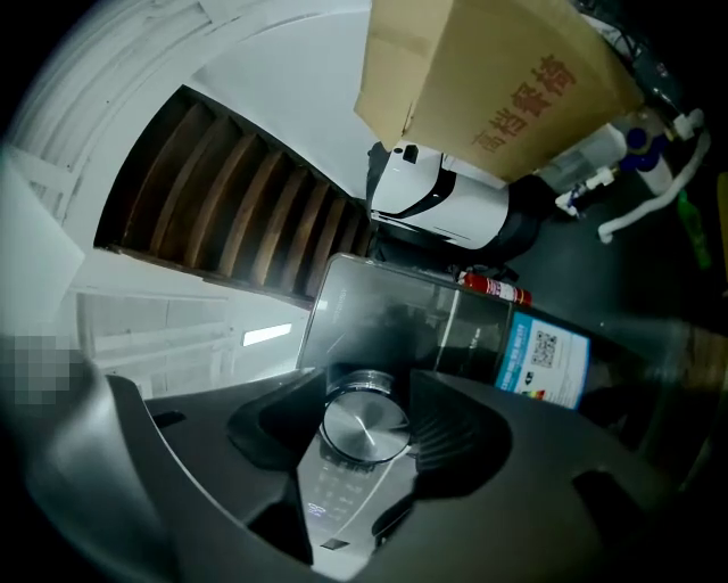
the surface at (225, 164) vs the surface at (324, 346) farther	the surface at (225, 164)
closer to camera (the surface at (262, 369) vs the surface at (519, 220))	the surface at (519, 220)
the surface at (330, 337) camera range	11.5 cm
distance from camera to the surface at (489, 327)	9.8 cm
